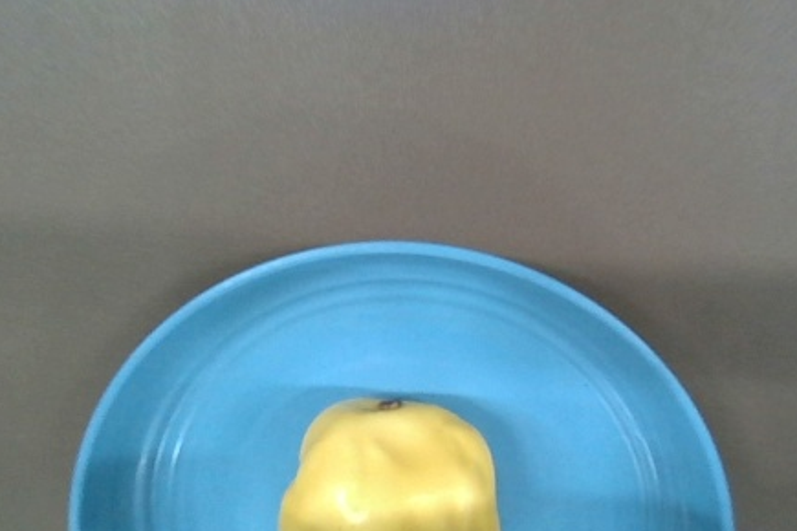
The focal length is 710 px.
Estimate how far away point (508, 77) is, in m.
0.195
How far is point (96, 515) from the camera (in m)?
0.214
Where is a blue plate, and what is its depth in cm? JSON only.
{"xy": [611, 471], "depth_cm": 21.5}
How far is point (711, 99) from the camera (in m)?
0.195
